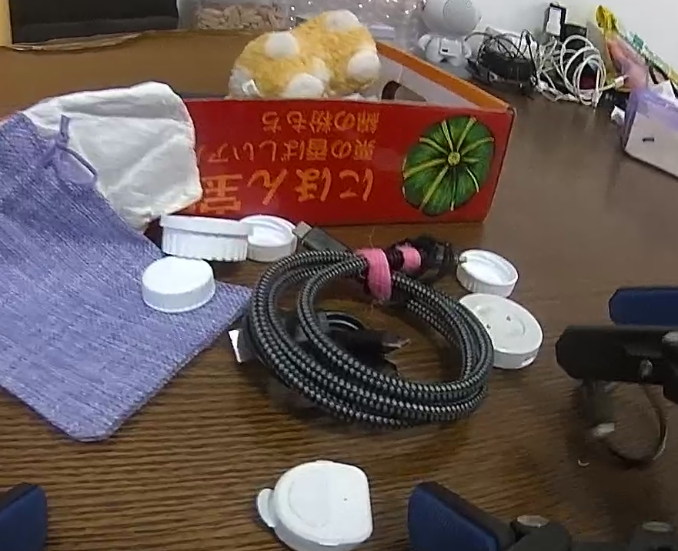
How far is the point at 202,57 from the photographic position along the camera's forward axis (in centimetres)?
43.8

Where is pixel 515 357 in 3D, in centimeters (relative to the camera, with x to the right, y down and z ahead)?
(7.1, 3.1, 22.1)

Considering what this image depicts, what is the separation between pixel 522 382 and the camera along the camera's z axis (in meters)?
0.221

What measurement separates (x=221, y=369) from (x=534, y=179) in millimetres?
323

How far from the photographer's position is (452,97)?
13.88 inches

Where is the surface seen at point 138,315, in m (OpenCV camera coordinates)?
(-0.077, 0.015, 0.213)

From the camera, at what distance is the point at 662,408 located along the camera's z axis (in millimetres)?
222

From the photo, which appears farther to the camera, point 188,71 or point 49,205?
point 188,71

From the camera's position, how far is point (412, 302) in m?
0.235

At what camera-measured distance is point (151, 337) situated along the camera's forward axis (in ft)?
0.661

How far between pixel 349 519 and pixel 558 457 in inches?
3.54

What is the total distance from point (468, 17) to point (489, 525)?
73.8cm

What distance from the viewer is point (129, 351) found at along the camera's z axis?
19.3 cm

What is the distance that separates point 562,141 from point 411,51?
0.916 ft

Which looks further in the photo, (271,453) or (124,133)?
(124,133)

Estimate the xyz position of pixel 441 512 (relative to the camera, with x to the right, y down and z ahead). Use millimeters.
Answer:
(25, 52, 120)

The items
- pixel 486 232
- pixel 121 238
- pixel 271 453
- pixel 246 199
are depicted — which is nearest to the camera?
pixel 271 453

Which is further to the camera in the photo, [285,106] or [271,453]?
[285,106]

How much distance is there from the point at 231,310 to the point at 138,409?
0.193 ft

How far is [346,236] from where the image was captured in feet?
0.969

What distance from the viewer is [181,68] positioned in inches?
17.13

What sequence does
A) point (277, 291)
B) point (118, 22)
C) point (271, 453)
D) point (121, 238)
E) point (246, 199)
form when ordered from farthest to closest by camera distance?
point (118, 22) > point (246, 199) > point (121, 238) > point (277, 291) > point (271, 453)

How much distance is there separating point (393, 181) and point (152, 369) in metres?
0.166
